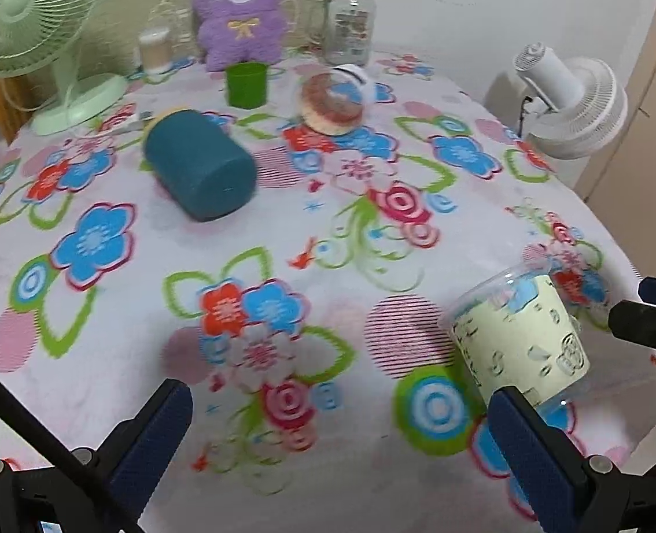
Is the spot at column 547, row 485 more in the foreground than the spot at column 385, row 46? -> yes
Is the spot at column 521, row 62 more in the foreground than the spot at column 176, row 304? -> no
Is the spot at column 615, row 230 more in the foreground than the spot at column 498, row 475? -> no
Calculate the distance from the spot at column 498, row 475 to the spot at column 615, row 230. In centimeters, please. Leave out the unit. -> 126.5
